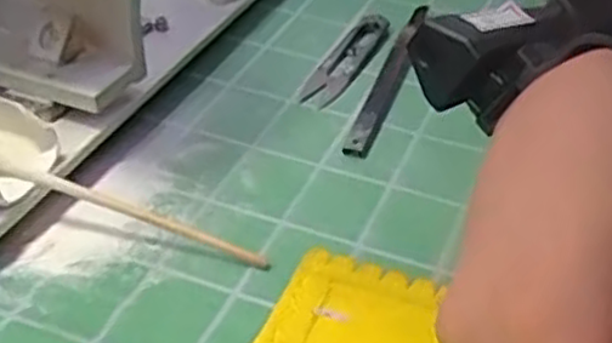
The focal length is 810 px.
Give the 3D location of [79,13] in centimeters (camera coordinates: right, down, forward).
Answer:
(-11.0, -7.7, 40.3)

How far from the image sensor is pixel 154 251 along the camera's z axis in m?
0.367

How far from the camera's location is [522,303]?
0.642 ft

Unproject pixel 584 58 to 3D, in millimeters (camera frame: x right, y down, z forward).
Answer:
(98, -40, 280)

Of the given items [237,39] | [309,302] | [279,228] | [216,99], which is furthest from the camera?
[237,39]

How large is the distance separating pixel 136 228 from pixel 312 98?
0.132 m

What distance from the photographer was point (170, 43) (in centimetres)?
47.5

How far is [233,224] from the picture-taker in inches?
14.97

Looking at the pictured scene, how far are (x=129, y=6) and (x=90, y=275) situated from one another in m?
0.125

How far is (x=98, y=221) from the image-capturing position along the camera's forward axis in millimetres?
381

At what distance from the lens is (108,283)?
1.161 ft

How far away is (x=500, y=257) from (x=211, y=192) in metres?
0.212

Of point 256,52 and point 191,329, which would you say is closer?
point 191,329

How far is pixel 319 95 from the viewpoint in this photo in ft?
1.516

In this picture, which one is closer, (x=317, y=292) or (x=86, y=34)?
(x=317, y=292)

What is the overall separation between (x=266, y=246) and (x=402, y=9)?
224mm

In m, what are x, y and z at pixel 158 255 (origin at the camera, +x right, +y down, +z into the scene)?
(-0.065, 0.037, 0.366)

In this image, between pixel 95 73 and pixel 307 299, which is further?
pixel 95 73

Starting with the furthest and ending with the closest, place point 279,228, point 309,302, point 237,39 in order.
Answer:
point 237,39 > point 279,228 > point 309,302

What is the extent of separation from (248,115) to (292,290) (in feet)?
0.503

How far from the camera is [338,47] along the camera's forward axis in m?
0.494

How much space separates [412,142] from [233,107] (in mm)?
102

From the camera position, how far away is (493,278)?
208 mm
